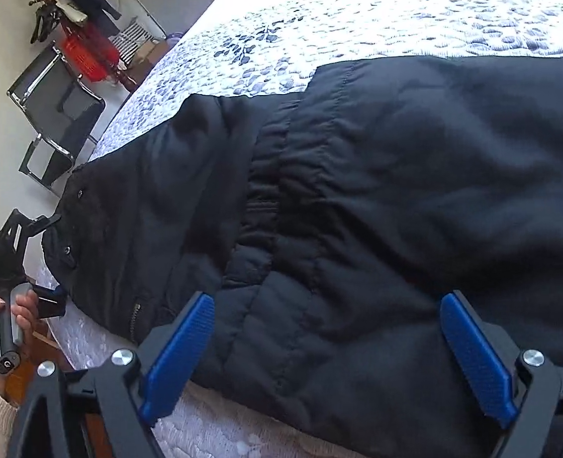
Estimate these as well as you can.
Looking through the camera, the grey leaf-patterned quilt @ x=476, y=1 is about 24.2 centimeters away.
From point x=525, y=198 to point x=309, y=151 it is 11.3 centimeters.
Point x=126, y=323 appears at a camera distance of 26.8 centimeters.
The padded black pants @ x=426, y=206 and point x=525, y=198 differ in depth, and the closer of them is point x=525, y=198.
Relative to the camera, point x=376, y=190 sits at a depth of 13.6 centimeters.
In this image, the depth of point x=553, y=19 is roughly 16.9 centimeters.
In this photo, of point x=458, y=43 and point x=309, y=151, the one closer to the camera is point x=309, y=151.
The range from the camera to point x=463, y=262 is 10.6 centimeters.
